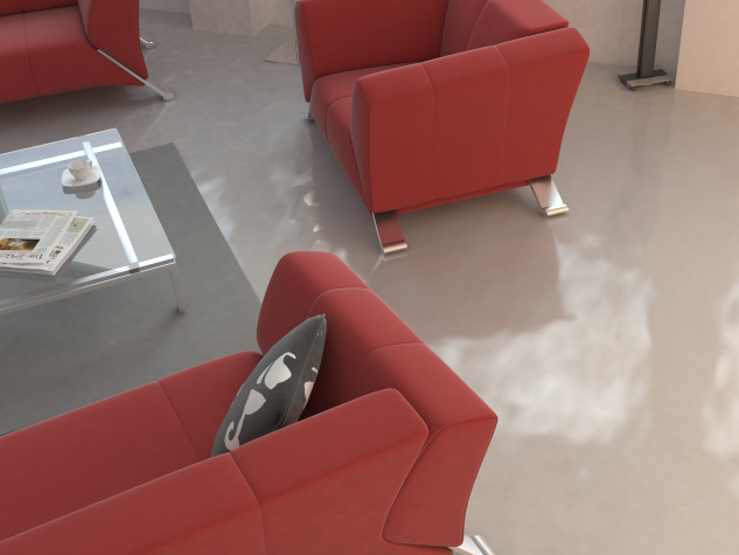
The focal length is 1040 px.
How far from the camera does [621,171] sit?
4564 mm

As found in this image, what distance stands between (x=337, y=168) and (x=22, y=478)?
2358 millimetres

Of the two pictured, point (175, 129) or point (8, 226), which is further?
point (175, 129)

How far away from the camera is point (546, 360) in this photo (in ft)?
11.7

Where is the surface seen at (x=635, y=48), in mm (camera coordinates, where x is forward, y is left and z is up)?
(5344, -1387, 1192)

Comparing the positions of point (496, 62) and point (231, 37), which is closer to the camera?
point (496, 62)

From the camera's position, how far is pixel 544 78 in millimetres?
3991

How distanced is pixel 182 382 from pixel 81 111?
277 centimetres

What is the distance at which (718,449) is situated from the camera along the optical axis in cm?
319

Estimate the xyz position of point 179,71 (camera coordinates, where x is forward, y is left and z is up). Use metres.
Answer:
(5.67, 1.03, 1.12)

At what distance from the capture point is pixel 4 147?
508 cm

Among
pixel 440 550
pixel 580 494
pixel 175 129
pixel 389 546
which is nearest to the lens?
pixel 389 546

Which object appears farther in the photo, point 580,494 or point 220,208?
point 220,208

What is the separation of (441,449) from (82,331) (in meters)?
1.94

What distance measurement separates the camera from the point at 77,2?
18.3 ft

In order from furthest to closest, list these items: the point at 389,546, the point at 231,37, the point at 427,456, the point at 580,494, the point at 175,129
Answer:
the point at 231,37 → the point at 175,129 → the point at 580,494 → the point at 389,546 → the point at 427,456

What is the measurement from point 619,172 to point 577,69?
2.33 ft

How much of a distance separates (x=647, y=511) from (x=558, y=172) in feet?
6.41

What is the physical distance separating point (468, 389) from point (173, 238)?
7.17ft

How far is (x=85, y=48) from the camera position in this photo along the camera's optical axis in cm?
511

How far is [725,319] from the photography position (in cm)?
369

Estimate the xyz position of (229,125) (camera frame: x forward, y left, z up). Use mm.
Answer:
(5130, 688, 747)

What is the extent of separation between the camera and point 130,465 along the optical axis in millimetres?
2766
